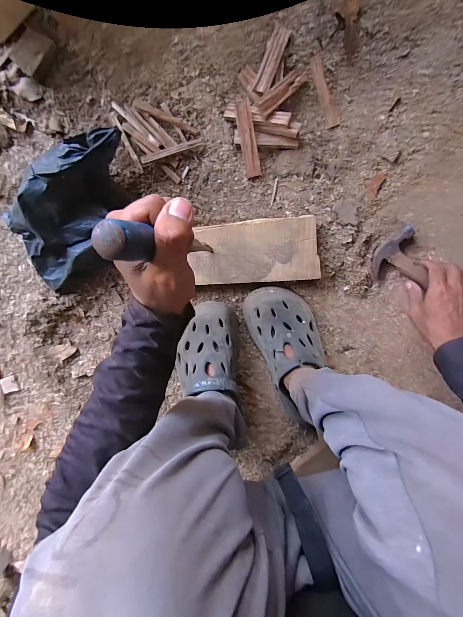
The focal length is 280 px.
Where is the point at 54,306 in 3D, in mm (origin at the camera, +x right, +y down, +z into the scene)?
(-357, -5, 566)

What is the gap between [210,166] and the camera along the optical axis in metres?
0.516

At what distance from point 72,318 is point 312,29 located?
689mm

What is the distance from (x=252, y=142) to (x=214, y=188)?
0.100 meters

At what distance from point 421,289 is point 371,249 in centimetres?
11.4

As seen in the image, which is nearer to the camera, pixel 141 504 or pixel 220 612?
pixel 220 612

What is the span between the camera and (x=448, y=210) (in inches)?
20.15

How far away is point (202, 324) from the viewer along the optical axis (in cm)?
51.0

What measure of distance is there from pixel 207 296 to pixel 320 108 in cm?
39.4

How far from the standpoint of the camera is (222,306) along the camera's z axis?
20.01 inches

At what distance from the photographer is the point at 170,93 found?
0.496 meters

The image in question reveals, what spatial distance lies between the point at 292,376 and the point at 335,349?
14.1 centimetres

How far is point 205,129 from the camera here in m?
0.505

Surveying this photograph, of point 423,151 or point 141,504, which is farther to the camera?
point 423,151

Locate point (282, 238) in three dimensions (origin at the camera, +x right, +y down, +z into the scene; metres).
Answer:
(0.091, -0.124, 0.498)

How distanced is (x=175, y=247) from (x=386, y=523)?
0.751 feet

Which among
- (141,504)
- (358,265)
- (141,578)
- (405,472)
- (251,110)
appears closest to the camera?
(141,578)

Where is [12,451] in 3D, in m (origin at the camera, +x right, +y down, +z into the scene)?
(-0.509, 0.333, 0.655)

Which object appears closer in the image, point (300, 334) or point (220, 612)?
point (220, 612)

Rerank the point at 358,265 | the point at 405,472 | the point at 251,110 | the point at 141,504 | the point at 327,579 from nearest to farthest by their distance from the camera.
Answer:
the point at 141,504 → the point at 405,472 → the point at 327,579 → the point at 251,110 → the point at 358,265

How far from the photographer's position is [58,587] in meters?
0.124

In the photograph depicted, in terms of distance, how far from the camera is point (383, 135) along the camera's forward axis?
1.675 feet

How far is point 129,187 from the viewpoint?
1.712 feet
